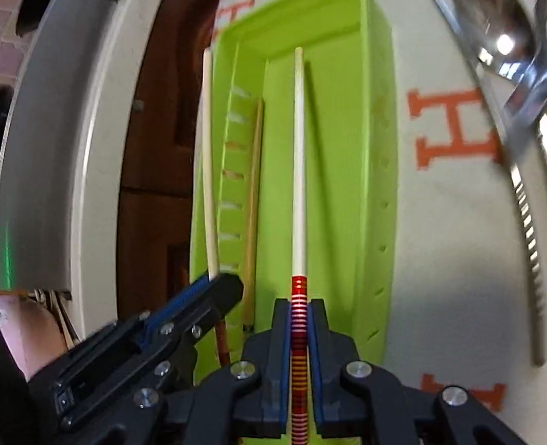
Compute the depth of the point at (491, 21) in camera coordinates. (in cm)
9.9 cm
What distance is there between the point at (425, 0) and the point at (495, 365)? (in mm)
207 mm
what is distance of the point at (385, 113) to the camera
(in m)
0.136 m
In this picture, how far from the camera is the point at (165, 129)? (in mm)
325 mm
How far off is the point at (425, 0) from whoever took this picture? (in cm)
13.8 cm
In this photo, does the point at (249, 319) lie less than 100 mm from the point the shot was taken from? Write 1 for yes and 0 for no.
0
